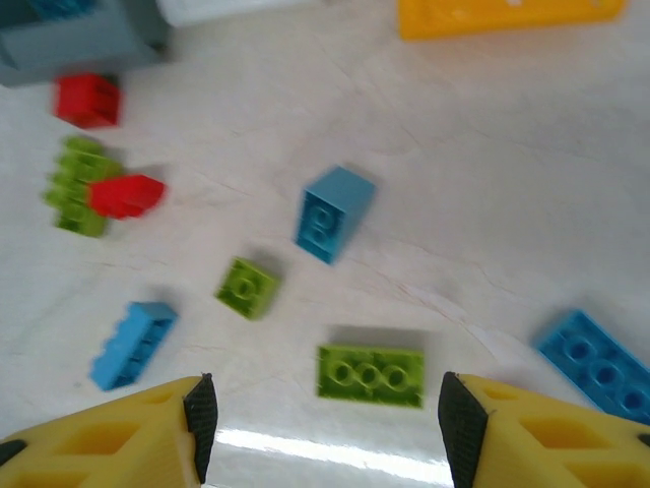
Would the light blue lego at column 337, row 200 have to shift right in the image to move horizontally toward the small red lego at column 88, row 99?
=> no
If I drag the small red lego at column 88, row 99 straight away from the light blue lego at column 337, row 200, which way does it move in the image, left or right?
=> left
